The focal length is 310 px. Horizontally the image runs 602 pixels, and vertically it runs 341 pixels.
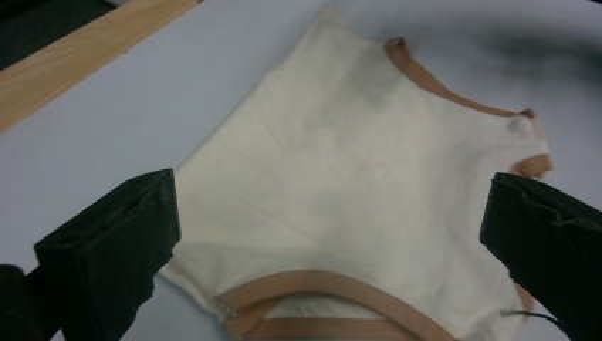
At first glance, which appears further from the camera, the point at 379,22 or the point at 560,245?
the point at 379,22

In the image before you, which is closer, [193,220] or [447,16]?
[193,220]

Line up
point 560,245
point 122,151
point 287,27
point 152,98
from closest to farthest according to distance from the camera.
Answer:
point 560,245 → point 122,151 → point 152,98 → point 287,27

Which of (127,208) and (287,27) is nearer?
(127,208)

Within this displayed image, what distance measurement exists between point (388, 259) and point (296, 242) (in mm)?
58

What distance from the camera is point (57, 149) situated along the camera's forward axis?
21.9cm

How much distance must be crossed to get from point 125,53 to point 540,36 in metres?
0.447

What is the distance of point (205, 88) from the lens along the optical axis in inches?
10.35

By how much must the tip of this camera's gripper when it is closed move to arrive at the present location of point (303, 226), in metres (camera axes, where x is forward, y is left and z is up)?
(0.085, 0.008, -0.030)

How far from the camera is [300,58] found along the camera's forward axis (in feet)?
0.962

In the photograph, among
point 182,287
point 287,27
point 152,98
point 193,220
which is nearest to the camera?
point 182,287

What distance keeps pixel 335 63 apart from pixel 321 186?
5.48 inches

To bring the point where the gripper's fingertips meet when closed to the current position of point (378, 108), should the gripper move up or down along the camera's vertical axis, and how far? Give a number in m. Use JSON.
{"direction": "up", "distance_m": 0.059}

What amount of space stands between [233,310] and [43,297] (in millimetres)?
117

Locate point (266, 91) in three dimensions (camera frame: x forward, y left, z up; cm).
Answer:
(26.5, 2.9, 6.8)

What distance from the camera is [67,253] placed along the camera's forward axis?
0.175 feet

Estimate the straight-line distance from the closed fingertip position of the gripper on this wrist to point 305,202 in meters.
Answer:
0.097

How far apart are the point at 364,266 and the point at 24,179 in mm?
230

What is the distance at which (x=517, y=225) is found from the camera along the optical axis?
2.95 inches

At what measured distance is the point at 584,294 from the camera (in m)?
0.060

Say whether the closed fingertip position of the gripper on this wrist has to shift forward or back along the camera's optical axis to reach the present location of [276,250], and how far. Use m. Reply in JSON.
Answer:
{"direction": "forward", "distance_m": 0.075}

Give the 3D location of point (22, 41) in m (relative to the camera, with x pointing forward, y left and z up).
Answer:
(1.217, 1.105, 0.510)

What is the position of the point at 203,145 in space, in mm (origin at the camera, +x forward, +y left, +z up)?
(228, 71, 18)

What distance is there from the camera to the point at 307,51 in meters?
0.301

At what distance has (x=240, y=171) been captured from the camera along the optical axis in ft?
0.715

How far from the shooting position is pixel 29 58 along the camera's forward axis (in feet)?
0.987

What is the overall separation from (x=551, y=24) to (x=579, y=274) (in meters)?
0.440
